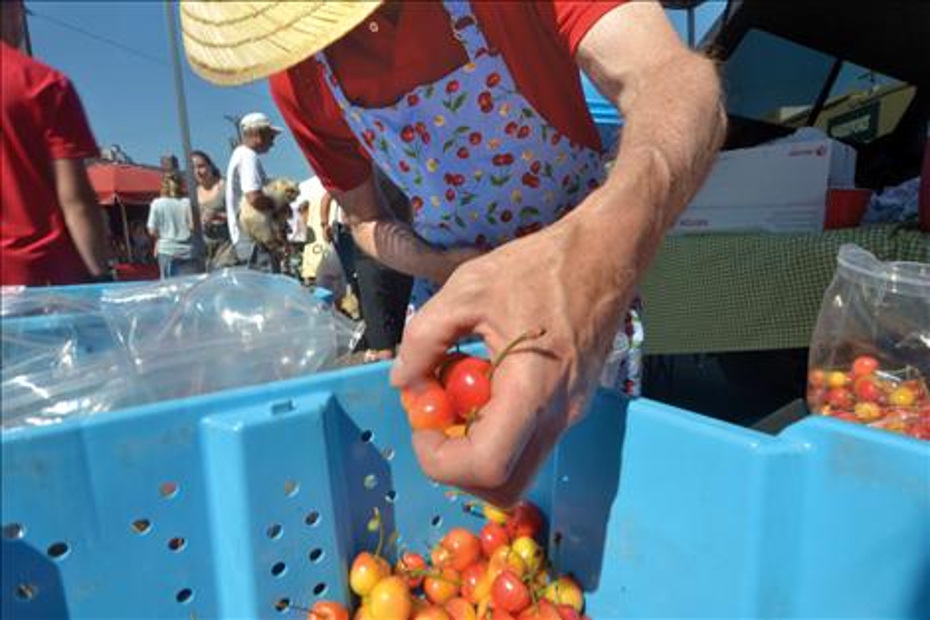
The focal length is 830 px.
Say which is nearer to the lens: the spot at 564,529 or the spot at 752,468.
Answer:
The spot at 752,468
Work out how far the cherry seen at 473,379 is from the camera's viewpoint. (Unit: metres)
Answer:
0.345 metres
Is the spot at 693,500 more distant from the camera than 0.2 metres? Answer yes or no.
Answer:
Yes
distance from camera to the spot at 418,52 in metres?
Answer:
0.478 metres
